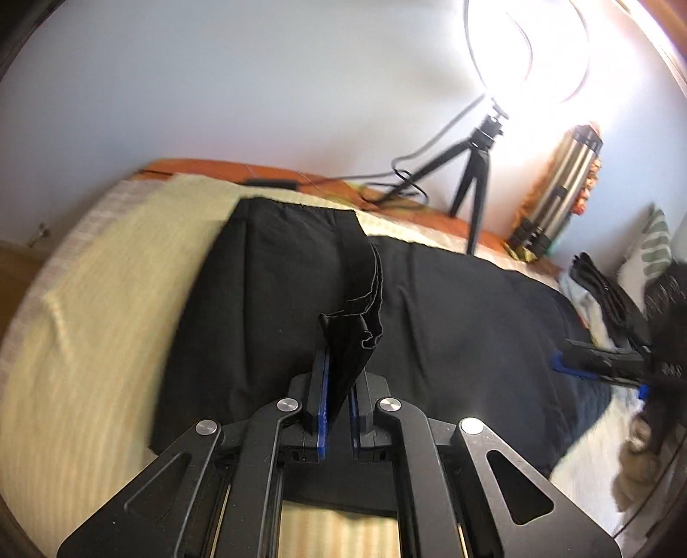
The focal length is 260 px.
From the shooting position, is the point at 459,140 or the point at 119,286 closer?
the point at 119,286

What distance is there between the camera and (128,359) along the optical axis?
120 millimetres

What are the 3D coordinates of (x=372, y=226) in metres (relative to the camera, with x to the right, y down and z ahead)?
(0.039, -0.063, 0.284)

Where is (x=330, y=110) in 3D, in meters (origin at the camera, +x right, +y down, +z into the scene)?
(-0.009, -0.231, 0.298)

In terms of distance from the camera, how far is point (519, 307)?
10.38 inches

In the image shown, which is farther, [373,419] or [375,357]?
[375,357]

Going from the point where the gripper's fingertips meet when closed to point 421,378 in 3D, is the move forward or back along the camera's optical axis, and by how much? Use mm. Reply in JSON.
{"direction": "forward", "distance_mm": 38}

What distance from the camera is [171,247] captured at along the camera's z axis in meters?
0.189

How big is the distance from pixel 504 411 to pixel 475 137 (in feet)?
0.972

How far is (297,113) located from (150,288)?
28.5 cm

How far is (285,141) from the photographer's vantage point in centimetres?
32.9

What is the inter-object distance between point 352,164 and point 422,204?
13.4 cm

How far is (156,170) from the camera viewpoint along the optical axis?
0.286 metres

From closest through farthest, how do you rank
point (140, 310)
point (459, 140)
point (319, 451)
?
point (319, 451) < point (140, 310) < point (459, 140)

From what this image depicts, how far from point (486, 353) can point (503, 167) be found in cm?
32.1

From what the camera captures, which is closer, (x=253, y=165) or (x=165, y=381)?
(x=165, y=381)

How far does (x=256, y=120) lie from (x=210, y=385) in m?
0.338

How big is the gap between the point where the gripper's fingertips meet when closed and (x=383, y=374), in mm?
51

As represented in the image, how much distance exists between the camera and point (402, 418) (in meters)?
0.065

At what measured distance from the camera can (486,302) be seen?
248mm

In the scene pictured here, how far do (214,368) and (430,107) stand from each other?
383mm

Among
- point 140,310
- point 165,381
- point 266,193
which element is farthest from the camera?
point 266,193

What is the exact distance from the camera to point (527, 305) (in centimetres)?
27.5

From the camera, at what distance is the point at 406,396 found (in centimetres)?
15.6

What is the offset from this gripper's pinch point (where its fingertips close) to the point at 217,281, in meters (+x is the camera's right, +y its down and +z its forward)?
(-0.076, -0.036, 0.024)

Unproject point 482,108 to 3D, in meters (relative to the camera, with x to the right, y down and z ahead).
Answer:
(0.208, -0.251, 0.272)

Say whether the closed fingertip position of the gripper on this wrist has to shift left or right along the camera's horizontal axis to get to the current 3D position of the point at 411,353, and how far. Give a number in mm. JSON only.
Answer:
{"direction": "right", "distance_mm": 54}
